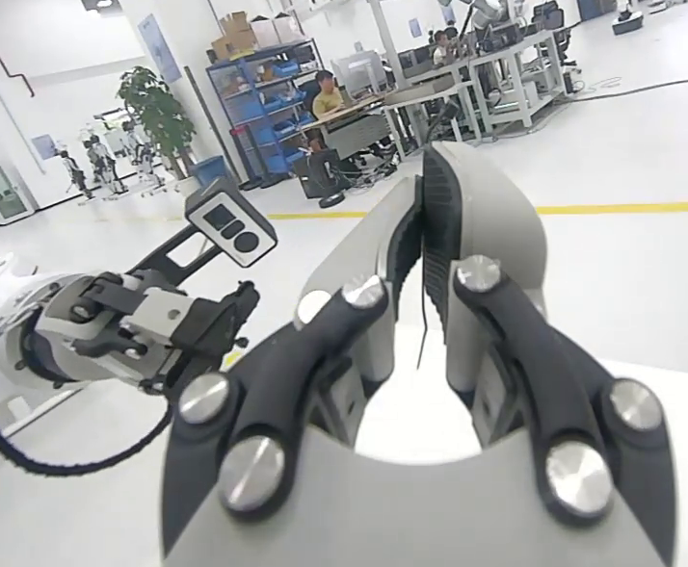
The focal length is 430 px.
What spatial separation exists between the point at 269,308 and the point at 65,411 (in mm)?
978

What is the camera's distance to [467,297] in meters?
0.083

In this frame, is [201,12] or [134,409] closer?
[134,409]

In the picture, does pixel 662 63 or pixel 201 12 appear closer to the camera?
pixel 662 63

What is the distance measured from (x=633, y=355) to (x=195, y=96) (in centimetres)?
524.2

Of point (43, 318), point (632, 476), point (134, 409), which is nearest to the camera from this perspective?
point (632, 476)

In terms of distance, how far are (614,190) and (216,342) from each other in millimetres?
2453

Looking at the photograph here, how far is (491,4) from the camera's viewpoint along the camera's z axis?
3136 millimetres

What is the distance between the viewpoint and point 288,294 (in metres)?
2.691

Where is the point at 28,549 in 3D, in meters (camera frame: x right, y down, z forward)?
(-0.953, 0.775, 1.815)

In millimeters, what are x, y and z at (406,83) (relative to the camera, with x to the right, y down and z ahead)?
(628, -2046, 4032)

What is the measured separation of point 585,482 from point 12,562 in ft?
7.067

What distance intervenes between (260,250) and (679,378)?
447mm

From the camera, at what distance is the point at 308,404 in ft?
0.253

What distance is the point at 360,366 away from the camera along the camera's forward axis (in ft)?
0.288

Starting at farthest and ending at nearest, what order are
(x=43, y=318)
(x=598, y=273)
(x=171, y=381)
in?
(x=598, y=273) > (x=43, y=318) > (x=171, y=381)

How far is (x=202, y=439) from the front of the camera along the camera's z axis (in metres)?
0.077

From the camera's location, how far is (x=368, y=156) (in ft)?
14.580

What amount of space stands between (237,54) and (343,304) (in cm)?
543.5

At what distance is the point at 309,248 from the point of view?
319.4cm

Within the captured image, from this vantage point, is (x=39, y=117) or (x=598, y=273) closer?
(x=598, y=273)

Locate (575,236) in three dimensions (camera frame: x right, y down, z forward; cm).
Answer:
(111.8, -21.8, 192.2)

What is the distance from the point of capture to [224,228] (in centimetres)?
33.7
